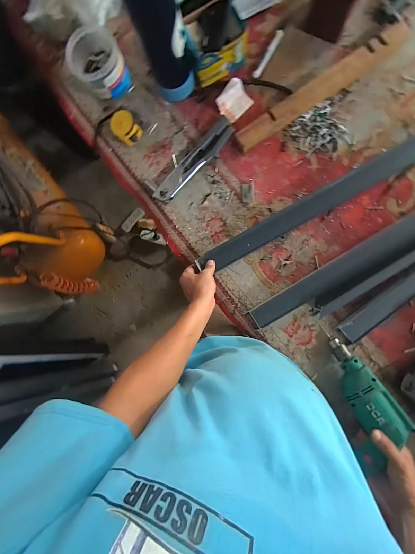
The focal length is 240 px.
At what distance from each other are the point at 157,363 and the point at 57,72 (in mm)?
786

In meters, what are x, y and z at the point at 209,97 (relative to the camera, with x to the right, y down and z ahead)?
(0.006, -0.443, 0.602)

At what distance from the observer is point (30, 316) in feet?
3.931

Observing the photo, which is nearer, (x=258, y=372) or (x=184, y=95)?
(x=258, y=372)

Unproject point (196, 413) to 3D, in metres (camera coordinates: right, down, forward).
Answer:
(-0.013, 0.159, 0.284)

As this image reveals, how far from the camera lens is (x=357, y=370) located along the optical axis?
49.7cm

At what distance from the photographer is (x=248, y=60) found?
594 millimetres

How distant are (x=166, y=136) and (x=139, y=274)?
92.4 centimetres

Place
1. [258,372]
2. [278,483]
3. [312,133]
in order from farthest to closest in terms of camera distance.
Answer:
[312,133]
[258,372]
[278,483]

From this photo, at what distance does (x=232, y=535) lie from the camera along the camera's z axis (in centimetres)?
16.5

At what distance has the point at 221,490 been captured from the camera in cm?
19.4

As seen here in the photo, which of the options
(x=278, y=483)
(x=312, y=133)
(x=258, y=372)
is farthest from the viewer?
(x=312, y=133)

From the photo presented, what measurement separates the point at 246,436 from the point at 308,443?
6.8 centimetres

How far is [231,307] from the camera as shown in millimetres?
596

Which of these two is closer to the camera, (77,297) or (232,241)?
(232,241)

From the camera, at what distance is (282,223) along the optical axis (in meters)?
0.565

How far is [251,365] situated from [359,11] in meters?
0.764

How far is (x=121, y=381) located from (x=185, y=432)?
0.471ft

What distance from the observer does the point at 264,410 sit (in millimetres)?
291

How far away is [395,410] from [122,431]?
19.61 inches

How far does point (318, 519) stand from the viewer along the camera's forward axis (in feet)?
0.655

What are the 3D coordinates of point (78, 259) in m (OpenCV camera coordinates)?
(-0.579, -0.080, 1.094)

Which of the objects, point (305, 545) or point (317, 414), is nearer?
point (305, 545)
